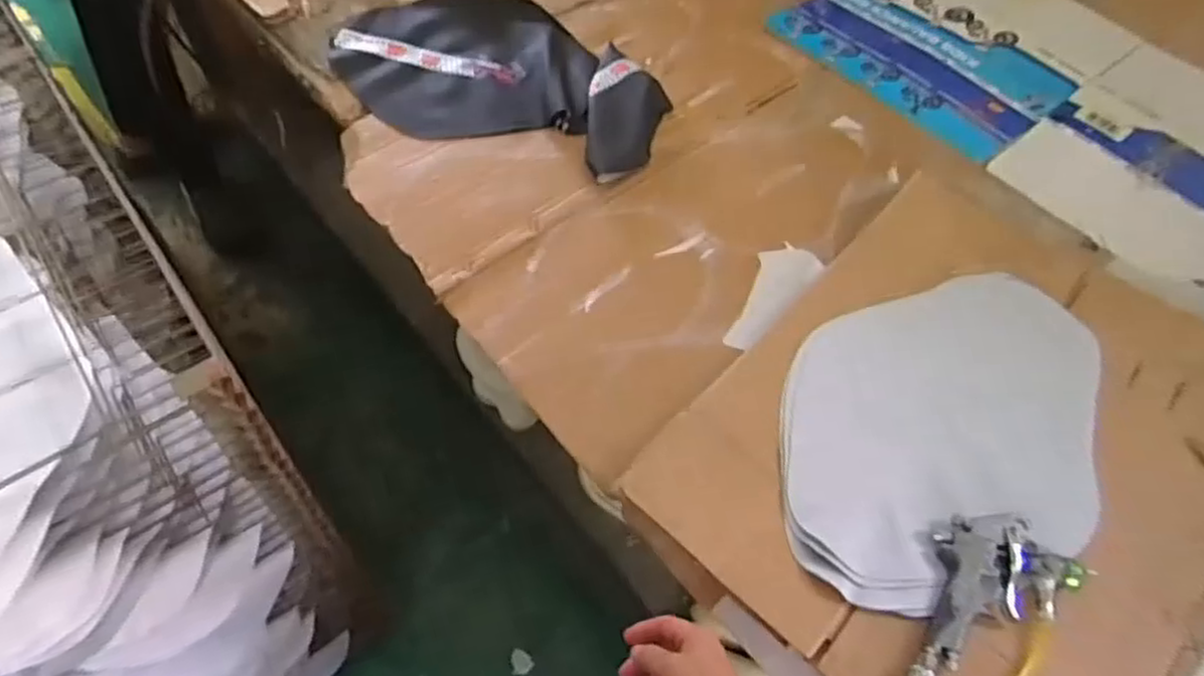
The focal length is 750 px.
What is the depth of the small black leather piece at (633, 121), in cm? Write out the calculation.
Endpoints: (644, 68), (595, 178)
True span ≈ 17.5 cm
Apparent span = √((644 - 595)² + (178 - 68)²) = 120 px
Depth = focal length · true span / apparent span = 750 · 17.5 / 120 = 109.4 cm
